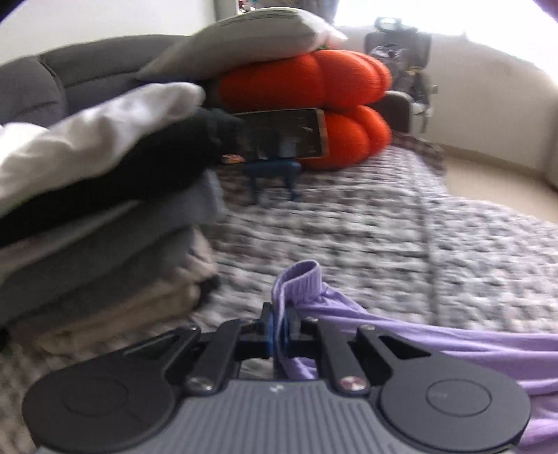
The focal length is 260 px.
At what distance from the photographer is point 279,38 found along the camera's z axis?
315 mm

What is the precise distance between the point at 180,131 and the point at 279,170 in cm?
24.5

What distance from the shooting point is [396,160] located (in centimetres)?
48.5

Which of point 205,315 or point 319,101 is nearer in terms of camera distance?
point 205,315

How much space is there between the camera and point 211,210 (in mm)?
175

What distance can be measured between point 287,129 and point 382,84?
10.72 inches

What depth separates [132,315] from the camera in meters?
0.197

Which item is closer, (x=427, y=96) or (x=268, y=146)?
(x=268, y=146)

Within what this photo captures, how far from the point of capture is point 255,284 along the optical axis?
24.3cm

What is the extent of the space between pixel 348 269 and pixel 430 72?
215.4cm

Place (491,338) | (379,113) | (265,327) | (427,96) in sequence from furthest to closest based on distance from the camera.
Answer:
(427,96)
(379,113)
(491,338)
(265,327)

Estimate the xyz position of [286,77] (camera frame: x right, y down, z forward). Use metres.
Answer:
(0.016, -0.282, 0.370)

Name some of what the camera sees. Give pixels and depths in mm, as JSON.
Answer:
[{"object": "pillow", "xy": [251, 38], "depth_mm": 325}, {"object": "blue stand", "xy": [272, 169], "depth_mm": 345}]

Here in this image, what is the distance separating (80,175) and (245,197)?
293mm

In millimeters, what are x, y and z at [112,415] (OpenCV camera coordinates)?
(-39, 40, 43)

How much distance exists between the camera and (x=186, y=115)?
112mm

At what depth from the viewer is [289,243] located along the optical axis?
0.931 ft

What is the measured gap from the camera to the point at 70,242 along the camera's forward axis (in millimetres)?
132
